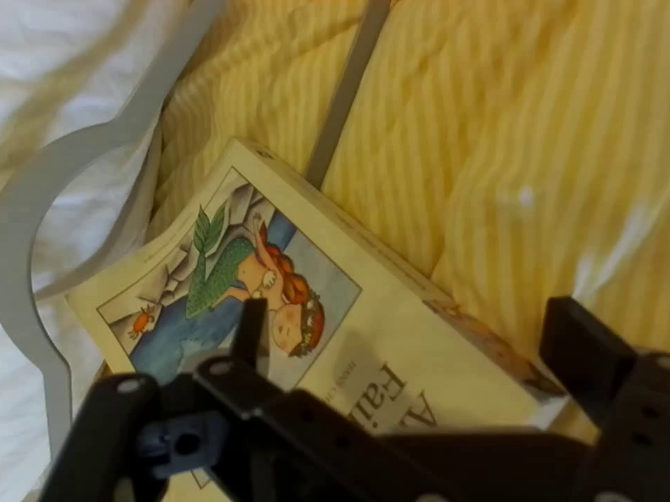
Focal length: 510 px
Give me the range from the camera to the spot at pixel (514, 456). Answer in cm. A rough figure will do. 9 centimeters.
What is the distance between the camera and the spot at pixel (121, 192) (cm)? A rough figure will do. 29 centimeters.
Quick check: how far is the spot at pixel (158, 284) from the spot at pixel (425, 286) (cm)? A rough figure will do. 14 centimeters.
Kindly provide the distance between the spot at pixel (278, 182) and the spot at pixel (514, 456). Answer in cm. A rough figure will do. 17 centimeters.
